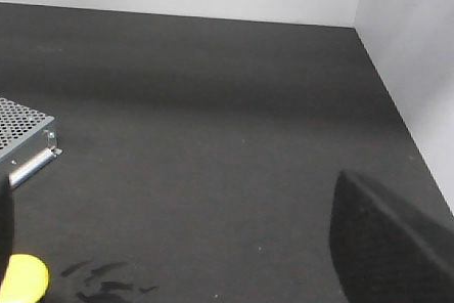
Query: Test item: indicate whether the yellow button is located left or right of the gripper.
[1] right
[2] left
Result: 2
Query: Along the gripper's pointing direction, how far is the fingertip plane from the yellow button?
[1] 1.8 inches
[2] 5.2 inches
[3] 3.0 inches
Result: 2
